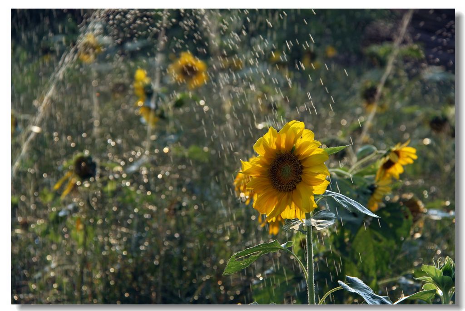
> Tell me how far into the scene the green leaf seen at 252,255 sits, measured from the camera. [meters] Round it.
It's about 1.27 m away.
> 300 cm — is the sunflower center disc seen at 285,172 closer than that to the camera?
yep
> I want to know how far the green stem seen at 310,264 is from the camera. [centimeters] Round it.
It's roughly 126 cm from the lens.
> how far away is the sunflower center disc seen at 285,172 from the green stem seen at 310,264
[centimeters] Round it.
roughly 15 cm
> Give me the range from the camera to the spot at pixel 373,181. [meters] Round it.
Around 1.61 m.
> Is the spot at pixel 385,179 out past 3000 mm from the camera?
nope
